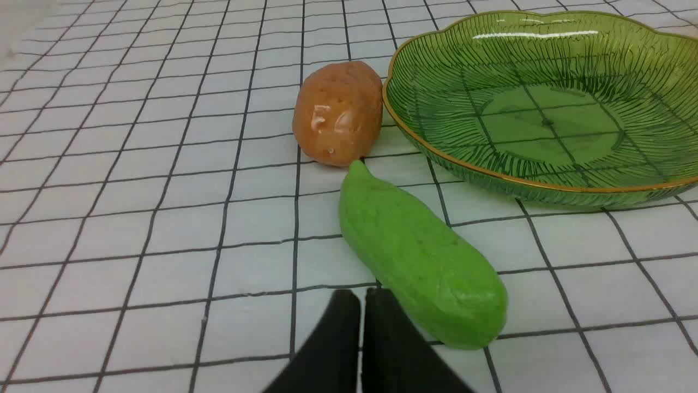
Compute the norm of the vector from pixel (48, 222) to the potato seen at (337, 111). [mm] 209
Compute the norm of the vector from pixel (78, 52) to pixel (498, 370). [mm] 529
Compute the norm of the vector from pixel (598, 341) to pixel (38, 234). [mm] 341
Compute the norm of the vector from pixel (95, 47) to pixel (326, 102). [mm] 357
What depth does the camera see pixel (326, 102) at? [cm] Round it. 32
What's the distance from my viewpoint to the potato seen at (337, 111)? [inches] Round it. 13
